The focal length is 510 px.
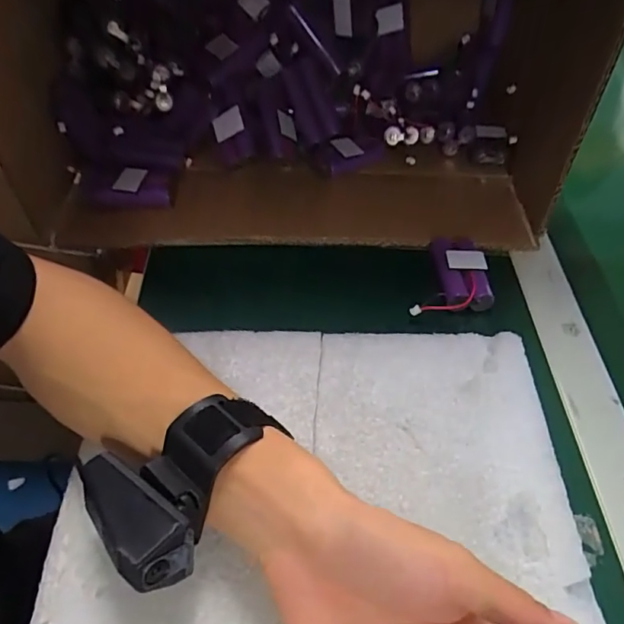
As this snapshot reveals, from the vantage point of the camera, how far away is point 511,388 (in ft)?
1.061

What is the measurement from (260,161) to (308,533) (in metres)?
0.376

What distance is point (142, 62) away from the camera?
1.501 feet

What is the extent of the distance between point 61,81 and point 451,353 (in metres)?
0.381

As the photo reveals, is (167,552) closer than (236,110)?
Yes

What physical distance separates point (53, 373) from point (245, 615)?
16.0cm

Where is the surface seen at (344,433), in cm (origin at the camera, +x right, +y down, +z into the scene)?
(2.0, 7.5, 30.0)

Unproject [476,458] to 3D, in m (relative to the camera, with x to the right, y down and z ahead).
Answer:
(0.098, 0.088, 0.286)

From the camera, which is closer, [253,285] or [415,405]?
[415,405]

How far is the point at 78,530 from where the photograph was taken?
0.259m

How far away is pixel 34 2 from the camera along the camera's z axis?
0.456 metres

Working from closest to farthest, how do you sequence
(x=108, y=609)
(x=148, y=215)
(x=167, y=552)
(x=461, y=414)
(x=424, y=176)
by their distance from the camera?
(x=167, y=552)
(x=108, y=609)
(x=461, y=414)
(x=148, y=215)
(x=424, y=176)

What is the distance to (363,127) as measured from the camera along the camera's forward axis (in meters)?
0.515

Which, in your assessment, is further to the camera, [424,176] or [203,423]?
[424,176]

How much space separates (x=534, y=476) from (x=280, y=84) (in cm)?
39.5

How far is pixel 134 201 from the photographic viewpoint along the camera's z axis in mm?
446

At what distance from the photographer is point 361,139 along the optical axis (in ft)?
1.644

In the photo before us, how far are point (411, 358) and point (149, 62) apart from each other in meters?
0.320

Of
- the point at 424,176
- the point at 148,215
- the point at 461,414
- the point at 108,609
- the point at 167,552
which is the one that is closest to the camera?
the point at 167,552

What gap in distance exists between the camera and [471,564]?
179mm

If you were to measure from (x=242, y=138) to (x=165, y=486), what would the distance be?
0.345 meters

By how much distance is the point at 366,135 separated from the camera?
1.662 feet

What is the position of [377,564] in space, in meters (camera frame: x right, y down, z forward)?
(0.025, 0.096, 0.179)
